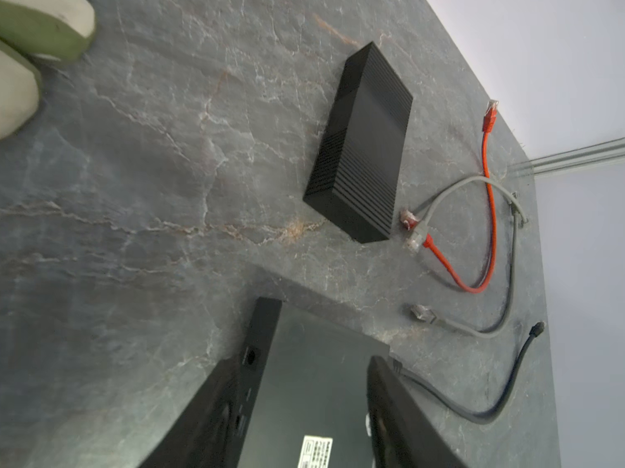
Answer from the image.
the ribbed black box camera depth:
7 in
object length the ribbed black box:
6 in
